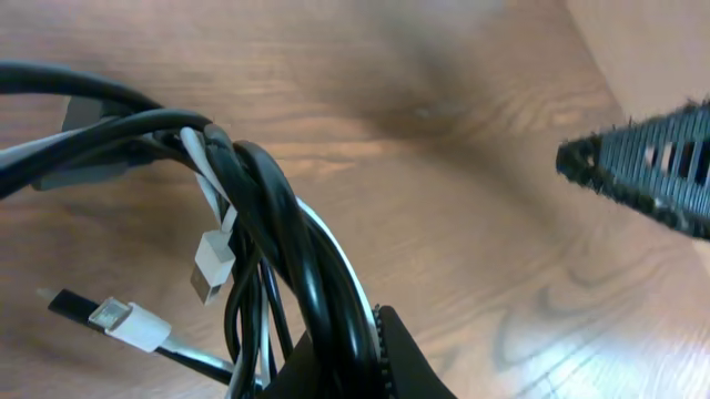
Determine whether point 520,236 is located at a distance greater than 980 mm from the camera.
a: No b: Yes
a
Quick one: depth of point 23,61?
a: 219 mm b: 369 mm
a
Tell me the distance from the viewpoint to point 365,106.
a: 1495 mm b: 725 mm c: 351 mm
c
